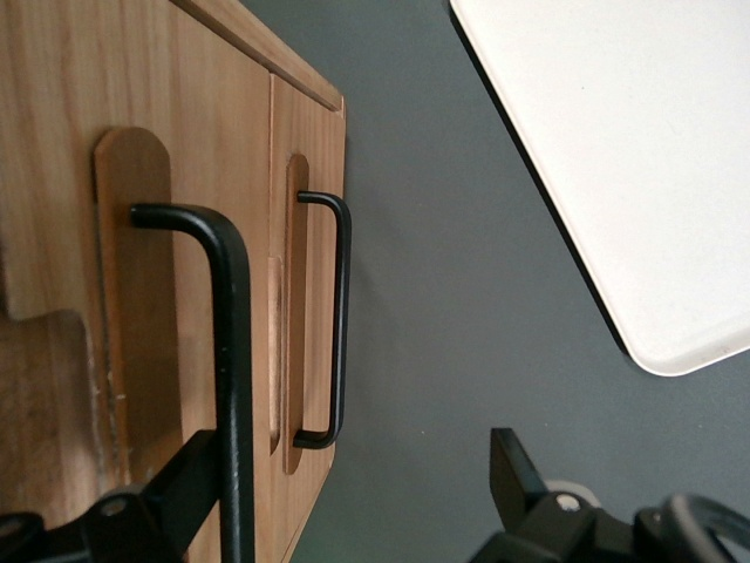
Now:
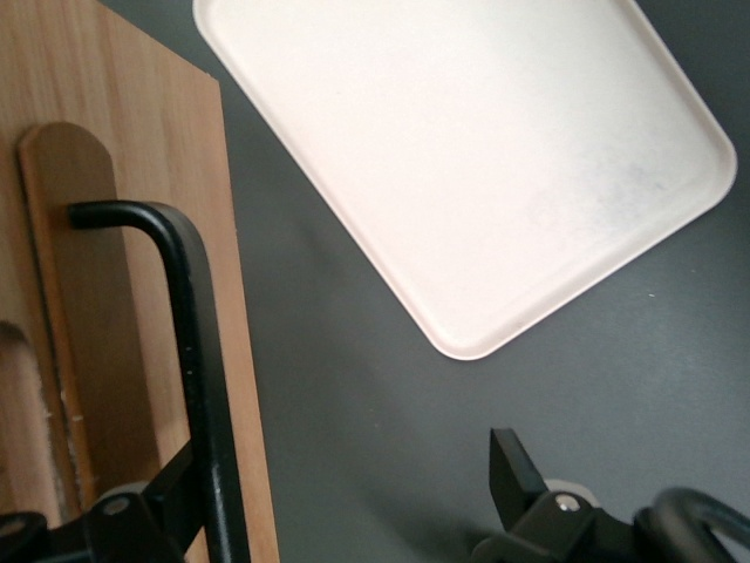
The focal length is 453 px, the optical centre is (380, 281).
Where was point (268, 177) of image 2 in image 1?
[491, 165]
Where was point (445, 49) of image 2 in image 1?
[716, 56]
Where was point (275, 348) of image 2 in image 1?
[461, 337]
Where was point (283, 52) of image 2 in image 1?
[534, 36]
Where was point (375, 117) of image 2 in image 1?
[620, 119]
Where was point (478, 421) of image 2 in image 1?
[657, 437]
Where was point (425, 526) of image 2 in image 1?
hidden
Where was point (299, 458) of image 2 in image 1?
[462, 446]
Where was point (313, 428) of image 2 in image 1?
[483, 420]
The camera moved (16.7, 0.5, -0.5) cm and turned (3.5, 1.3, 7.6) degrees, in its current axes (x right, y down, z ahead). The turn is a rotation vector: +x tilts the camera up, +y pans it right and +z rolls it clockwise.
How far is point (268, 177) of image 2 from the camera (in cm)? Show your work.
Same point in image 1: (491, 165)
Lens distortion: small
With the camera's turn undone = (491, 165) rotated by (-3.5, -1.3, -7.6) degrees = (465, 182)
Parallax in x = 465 - 268 = 197 px
Pixels from centre = 465 - 380 = 85 px
Depth = (focal length × move right - pixels from centre × move ahead) / parallax = (453 × 16.7 - 85 × (-0.5)) / 197 = (7565.1 - (-42.5)) / 197 = 7607.6 / 197 = 38.6 cm
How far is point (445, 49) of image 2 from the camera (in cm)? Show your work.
Same point in image 1: (716, 56)
Lens distortion: small
With the camera's turn undone = (716, 56) rotated by (-3.5, -1.3, -7.6) degrees = (661, 53)
Parallax in x = 661 - 445 = 216 px
Pixels from centre = 661 - 380 = 281 px
Depth = (focal length × move right - pixels from centre × move ahead) / parallax = (453 × 16.7 - 281 × (-0.5)) / 216 = (7565.1 - (-140.5)) / 216 = 7705.6 / 216 = 35.7 cm
